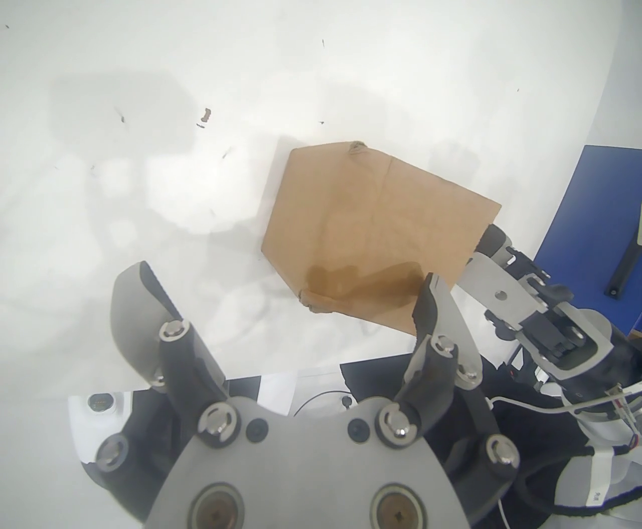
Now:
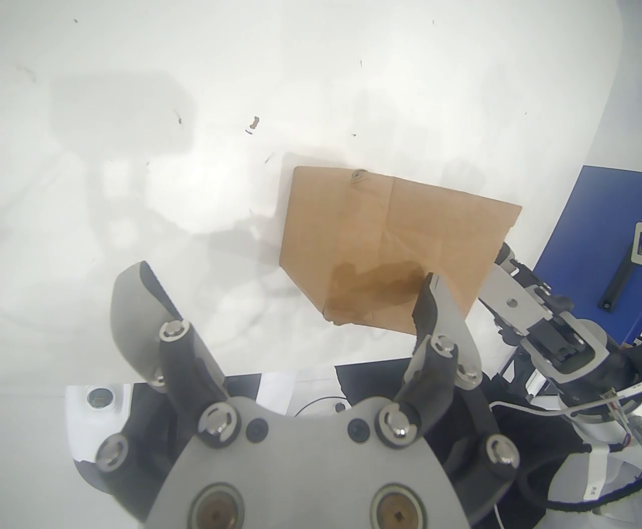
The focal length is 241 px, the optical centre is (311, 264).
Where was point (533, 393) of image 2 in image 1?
[543, 381]
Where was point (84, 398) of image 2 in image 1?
[85, 402]
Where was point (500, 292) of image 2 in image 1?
[488, 284]
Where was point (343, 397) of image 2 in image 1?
[348, 391]
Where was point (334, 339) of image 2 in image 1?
[324, 337]
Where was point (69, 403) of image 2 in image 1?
[71, 407]
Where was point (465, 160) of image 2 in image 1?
[456, 143]
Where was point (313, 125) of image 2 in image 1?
[283, 111]
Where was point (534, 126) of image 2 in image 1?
[530, 105]
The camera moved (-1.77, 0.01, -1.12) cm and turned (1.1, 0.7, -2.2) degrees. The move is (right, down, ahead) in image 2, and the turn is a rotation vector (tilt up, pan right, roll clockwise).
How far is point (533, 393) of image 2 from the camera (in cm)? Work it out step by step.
Match in image 1: (543, 381)
Lens distortion: too large to triangulate
Depth by eye ≈ 236.5 cm
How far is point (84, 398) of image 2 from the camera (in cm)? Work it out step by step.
Match in image 1: (85, 402)
Lens distortion: too large to triangulate
Depth by eye ≈ 47.6 cm
